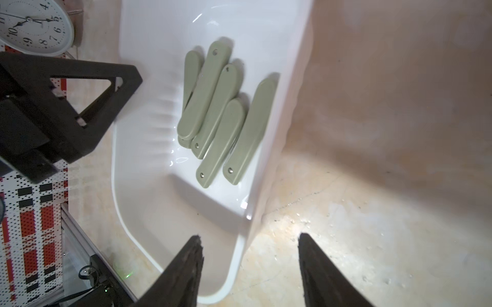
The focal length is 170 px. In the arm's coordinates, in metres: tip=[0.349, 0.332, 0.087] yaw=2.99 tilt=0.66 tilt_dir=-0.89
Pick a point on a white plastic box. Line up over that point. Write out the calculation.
White plastic box: at (164, 221)
Spot straight below the gripper: (287, 207)
Error right in the image ≈ -0.137 m
Error up in the image ≈ -0.030 m
Image right, in the arm's axes = (cos(yaw), sin(yaw)) = (cos(2.99), sin(2.99)) = (-0.989, 0.151)
Image up, in the arm's axes = (-sin(yaw), cos(yaw)) = (-0.151, -0.989)
Move = error right · image right + error up · image up = -0.137 · (-0.989, 0.151) + (-0.030) · (-0.151, -0.989) = (0.140, 0.009) m
Target = tip + move = (0.349, 0.332) + (0.140, 0.009) = (0.489, 0.341) m
Distance to move = √(0.140² + 0.009²) = 0.140 m
Already lined up (within 0.02 m)? 0.140 ≥ 0.02, so no
